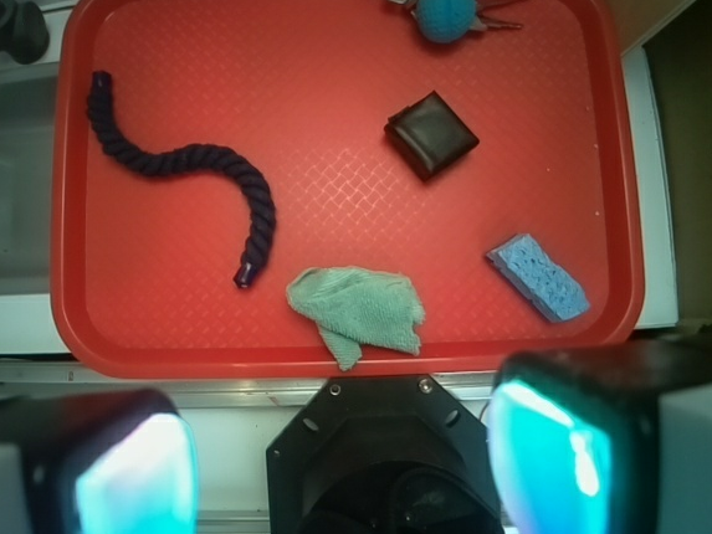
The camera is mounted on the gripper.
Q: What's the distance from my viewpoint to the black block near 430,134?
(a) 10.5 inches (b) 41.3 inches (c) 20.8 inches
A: (a) 10.5 inches
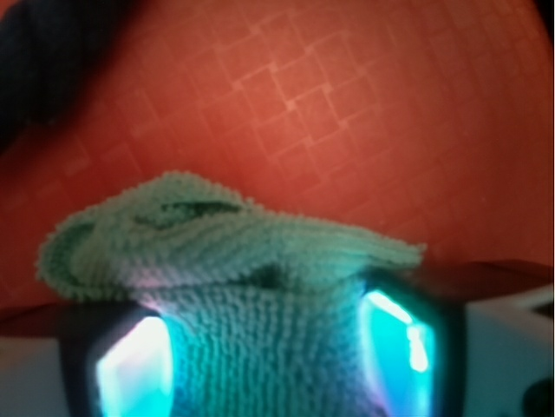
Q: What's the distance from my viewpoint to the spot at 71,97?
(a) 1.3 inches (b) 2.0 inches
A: (b) 2.0 inches
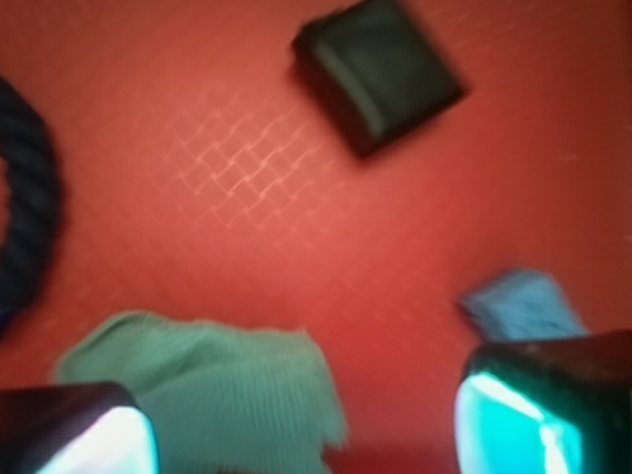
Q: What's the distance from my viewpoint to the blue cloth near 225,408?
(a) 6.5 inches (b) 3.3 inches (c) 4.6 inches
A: (c) 4.6 inches
